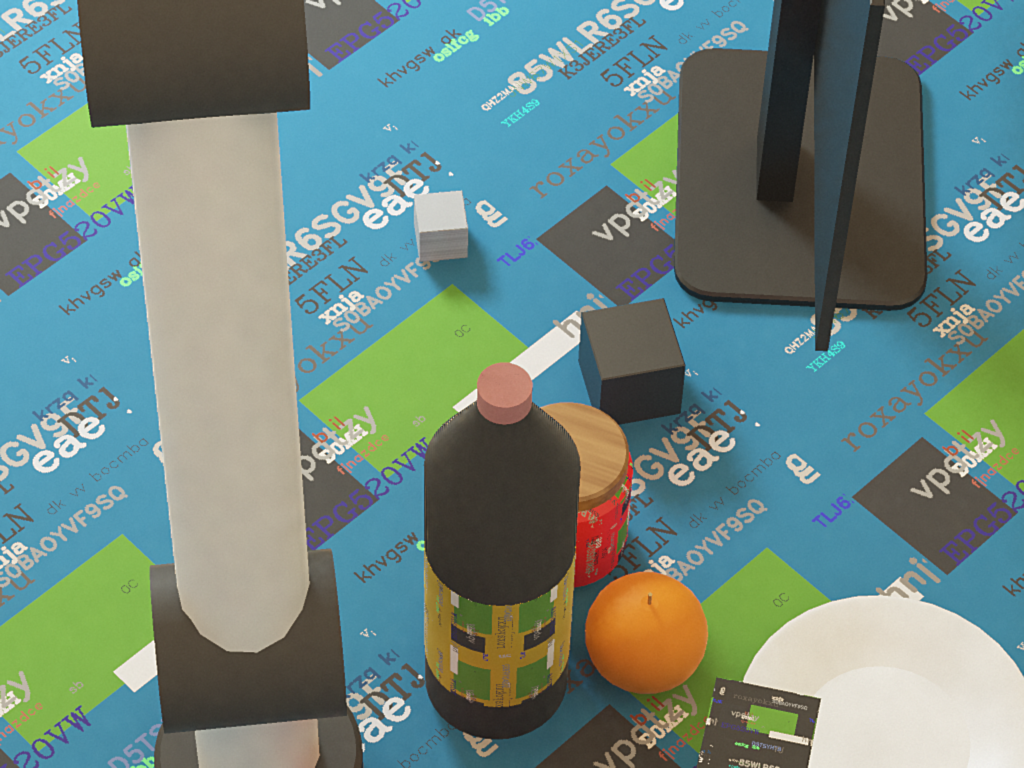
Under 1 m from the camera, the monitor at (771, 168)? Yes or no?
No.

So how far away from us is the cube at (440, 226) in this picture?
The camera is 2.19 m from the cube at (440, 226).

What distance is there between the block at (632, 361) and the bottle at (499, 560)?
I get 0.30 m.

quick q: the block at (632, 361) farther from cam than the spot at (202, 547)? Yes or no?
Yes.

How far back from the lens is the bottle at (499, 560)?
The bottle at (499, 560) sits about 1.84 m away.

